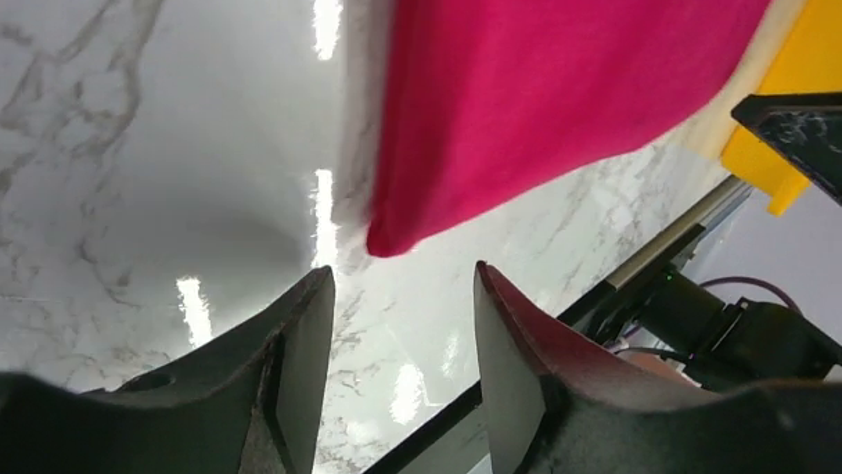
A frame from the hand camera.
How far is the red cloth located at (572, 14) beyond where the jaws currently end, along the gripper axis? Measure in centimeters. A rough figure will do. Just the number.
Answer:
5
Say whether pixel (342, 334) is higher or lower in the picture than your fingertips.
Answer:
lower
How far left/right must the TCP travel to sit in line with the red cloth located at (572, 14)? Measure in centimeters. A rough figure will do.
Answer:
right 5
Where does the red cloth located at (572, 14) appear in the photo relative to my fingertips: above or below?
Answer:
above
